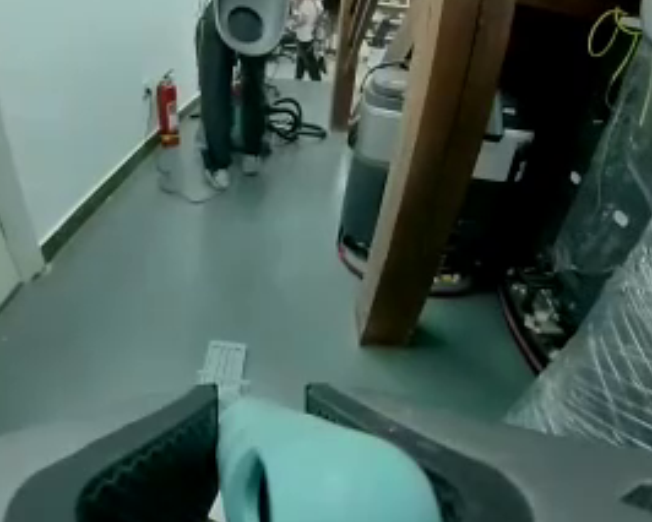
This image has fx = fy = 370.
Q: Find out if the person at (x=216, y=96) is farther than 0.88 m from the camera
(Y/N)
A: Y
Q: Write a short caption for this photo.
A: A gripper's view of a workshop floor
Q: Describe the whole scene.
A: A gripper with dark jaws holds a smooth teal object above a grey floor in an indoor work area. A fire extinguisher stands by the white wall on the left, near someone in dark trousers. On the right are wooden supports, bulky grey and black equipment, and something wrapped in clear plastic.
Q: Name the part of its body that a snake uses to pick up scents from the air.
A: A snake uses its forked tongue to collect scents from the air.
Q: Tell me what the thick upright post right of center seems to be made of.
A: It seems to be made of wood.
